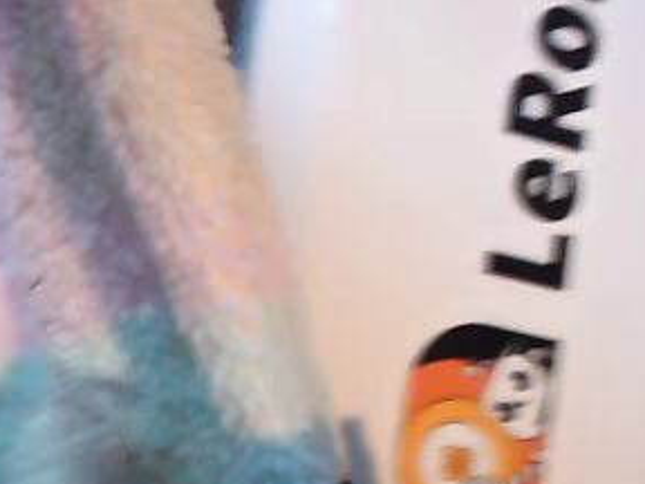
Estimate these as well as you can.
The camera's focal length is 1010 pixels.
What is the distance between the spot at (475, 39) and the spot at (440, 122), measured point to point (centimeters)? 2.1cm
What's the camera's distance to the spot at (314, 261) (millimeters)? 208mm
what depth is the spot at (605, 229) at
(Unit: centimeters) 23.1cm
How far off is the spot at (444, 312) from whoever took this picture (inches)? 8.4in
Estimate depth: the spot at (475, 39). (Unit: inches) 8.9in
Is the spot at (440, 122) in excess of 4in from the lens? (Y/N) Y
